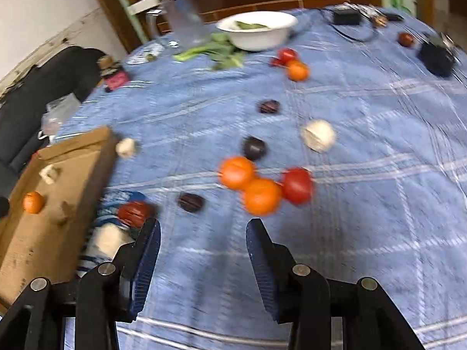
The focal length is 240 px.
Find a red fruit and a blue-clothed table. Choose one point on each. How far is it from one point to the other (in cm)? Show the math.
Red fruit: at (298, 185), depth: about 18.3 cm
Blue-clothed table: at (378, 204), depth: about 16.0 cm
Gap across the image: about 7.5 cm
Depth gap = 18.3 - 16.0 = 2.3 cm
Total distance = sqrt(gap across the image^2 + depth gap^2) = sqrt(7.5^2 + 2.3^2) = 7.8 cm
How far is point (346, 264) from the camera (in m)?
0.143
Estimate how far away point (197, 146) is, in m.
0.292
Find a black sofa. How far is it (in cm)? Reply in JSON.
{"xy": [12, 127], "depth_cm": 92.0}
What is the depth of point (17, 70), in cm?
103.1
